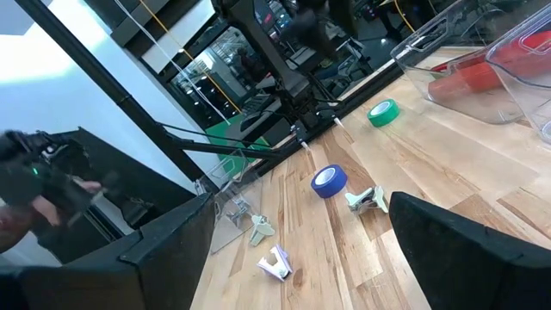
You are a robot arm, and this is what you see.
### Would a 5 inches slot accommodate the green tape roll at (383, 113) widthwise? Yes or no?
yes

